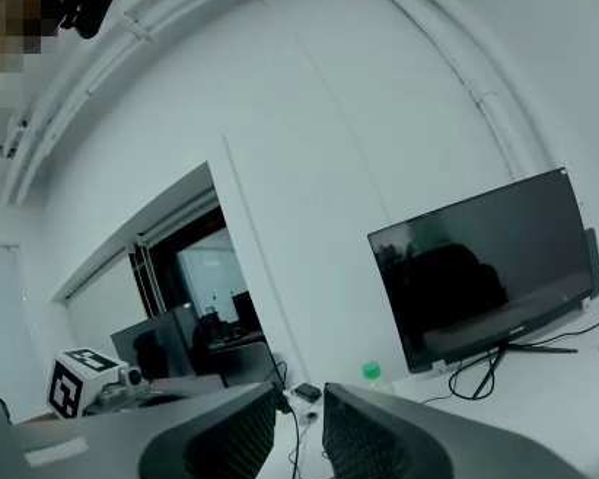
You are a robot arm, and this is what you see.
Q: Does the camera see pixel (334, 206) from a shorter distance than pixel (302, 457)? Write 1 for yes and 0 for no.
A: 0
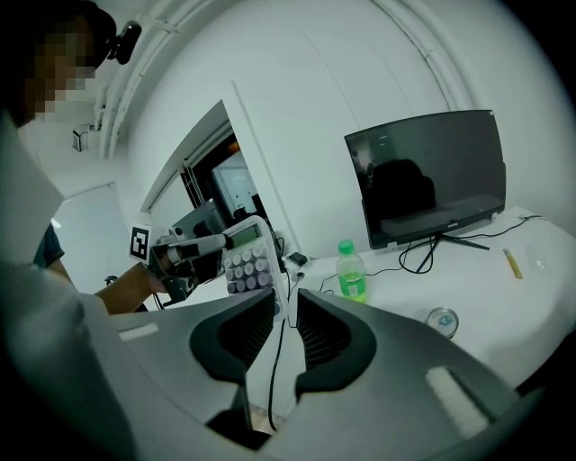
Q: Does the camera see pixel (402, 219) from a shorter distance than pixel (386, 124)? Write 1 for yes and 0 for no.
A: 0
